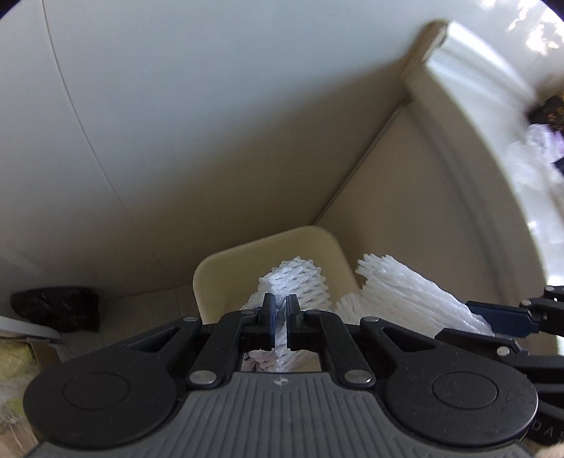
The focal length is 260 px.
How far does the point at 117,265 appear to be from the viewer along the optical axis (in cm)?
46.1

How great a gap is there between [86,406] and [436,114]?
0.994ft

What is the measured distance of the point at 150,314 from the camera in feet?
2.261

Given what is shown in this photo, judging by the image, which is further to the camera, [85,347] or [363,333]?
[85,347]

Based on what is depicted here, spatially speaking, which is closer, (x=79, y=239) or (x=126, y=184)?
(x=126, y=184)

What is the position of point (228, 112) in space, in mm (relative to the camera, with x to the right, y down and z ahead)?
(-49, -122, 228)

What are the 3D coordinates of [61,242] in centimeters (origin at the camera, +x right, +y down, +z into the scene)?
(-35.1, 0.5, 31.3)

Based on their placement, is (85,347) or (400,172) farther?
(85,347)

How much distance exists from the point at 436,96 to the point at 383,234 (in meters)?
0.211

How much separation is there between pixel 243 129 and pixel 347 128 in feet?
0.427

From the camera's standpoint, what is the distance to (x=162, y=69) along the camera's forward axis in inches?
6.30

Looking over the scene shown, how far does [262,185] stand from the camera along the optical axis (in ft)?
1.208

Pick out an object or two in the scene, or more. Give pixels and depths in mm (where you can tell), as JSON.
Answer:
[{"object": "white foam mesh sleeve", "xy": [294, 282]}, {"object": "cream plastic bin", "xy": [219, 271], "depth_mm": 382}]

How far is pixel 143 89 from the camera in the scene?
0.554 feet

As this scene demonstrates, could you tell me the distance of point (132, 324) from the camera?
2.175 feet

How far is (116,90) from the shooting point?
0.158 meters

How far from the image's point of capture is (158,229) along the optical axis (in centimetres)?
39.2

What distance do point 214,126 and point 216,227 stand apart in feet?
0.746
